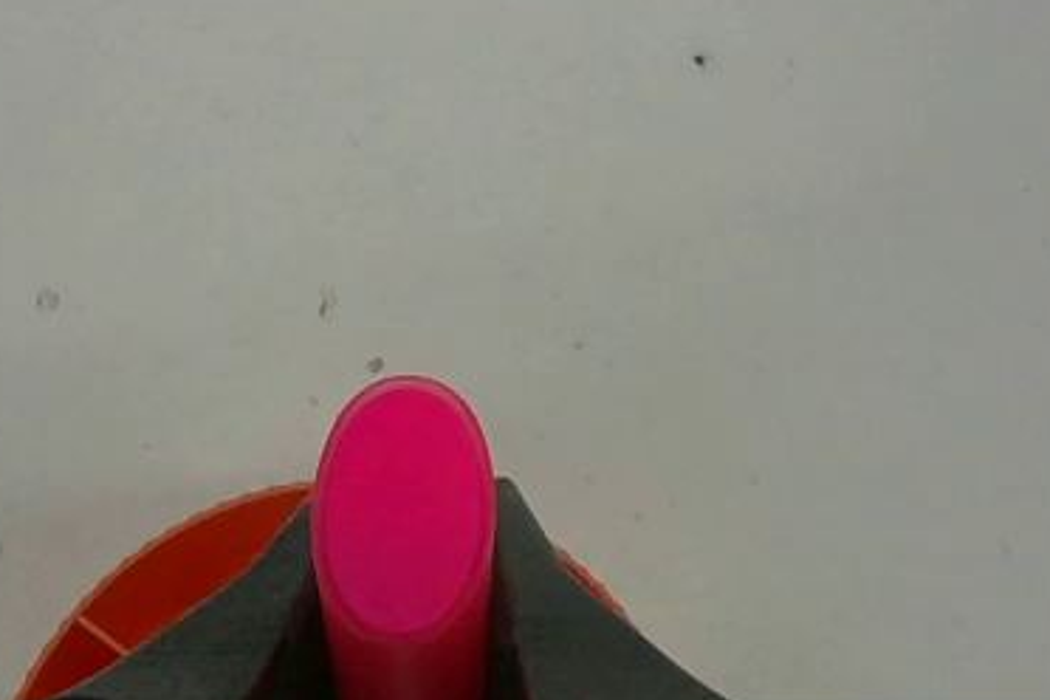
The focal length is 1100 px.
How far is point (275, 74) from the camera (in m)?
0.406
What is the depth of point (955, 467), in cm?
38.5
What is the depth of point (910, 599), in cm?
36.2
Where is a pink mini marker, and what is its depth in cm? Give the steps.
Pixel: (407, 498)
Opposite edges: (317, 577), (489, 577)
Size in pixels = 489 - 317 = 172 px
Physical size ≈ 1.4 cm
Distance = focal length × physical size / size in pixels = 1100 × 1.4 / 172 = 9.0 cm
